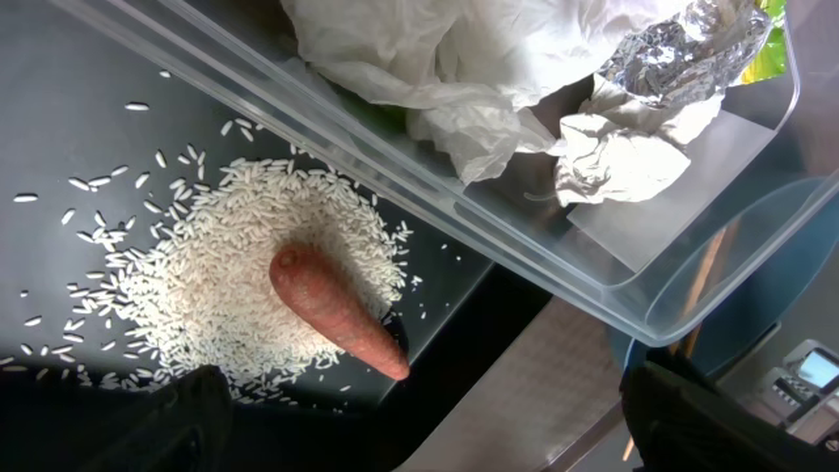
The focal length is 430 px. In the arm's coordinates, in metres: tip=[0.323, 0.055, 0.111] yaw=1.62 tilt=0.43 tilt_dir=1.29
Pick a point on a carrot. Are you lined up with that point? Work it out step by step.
Carrot: pixel (310, 282)
Going straight down, the gripper lands at: (313, 173)
Error right in the image ≈ -0.012 m
Error up in the image ≈ -0.035 m
Image right, in the arm's axes = (cos(yaw), sin(yaw)) = (cos(1.62), sin(1.62)) = (-0.049, 0.999)
Image up, in the arm's axes = (-sin(yaw), cos(yaw)) = (-0.999, -0.049)
Move = error right × image right + error up × image up = -0.012 × (-0.049, 0.999) + (-0.035) × (-0.999, -0.049) = (0.036, -0.010) m
Goal = tip + move = (0.323, 0.055) + (0.036, -0.010) = (0.359, 0.045) m
Length of the move = √(0.036² + (-0.010)²) = 0.037 m
Lined up (within 0.02 m)? 0.037 ≥ 0.02, so no
